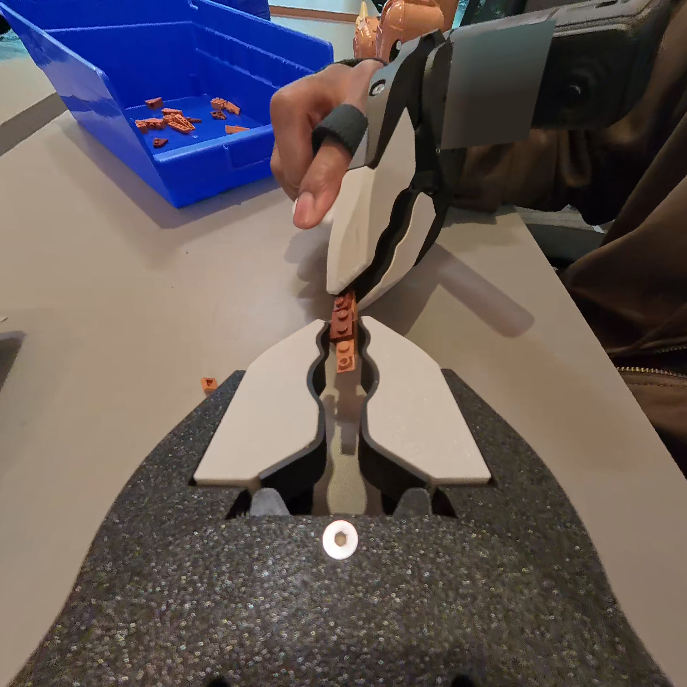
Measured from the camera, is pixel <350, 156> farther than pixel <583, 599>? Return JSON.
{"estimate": true}
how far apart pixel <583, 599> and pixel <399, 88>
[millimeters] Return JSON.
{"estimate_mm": 176}
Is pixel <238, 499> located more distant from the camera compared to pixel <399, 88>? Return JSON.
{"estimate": false}
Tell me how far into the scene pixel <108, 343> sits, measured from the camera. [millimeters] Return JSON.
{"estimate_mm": 193}
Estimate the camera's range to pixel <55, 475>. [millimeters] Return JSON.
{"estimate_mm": 147}
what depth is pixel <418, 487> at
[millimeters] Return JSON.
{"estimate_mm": 64}
